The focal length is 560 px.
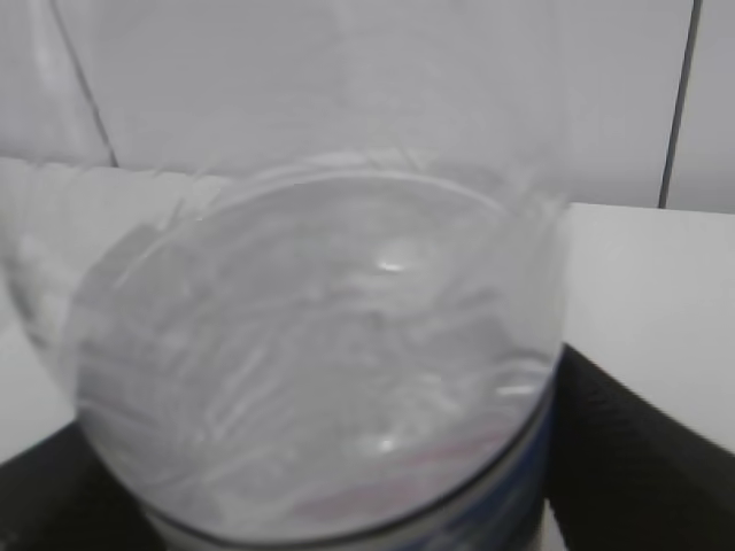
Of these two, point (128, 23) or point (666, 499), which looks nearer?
point (666, 499)

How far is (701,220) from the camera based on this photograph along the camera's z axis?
0.972ft

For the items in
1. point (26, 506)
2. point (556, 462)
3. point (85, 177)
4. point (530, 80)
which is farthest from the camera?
point (85, 177)

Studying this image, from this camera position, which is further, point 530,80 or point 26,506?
point 530,80

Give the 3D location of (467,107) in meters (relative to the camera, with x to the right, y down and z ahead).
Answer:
(0.057, -0.086, 0.331)

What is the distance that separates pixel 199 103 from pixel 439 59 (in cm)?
18.2

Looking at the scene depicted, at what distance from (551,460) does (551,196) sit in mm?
258

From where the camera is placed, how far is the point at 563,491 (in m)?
0.096

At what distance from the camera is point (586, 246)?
0.293 metres

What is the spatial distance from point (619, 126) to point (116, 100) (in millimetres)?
356

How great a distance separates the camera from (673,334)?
237 mm

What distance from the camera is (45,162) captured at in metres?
0.497

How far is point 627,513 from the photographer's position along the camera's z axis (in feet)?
0.257

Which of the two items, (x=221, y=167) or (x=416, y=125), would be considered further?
(x=221, y=167)

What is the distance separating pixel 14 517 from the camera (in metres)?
0.063

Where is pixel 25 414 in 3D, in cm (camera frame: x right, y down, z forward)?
(-15.3, 7.1, 25.2)

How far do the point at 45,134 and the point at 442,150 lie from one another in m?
0.354

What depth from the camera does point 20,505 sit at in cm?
6.5

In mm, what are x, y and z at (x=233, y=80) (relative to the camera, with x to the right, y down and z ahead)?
(-92, -117, 382)

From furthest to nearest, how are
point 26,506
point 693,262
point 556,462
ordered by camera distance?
point 693,262, point 556,462, point 26,506

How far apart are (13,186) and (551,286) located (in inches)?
17.04

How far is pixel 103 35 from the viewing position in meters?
0.402

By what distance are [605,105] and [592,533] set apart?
26.3 cm
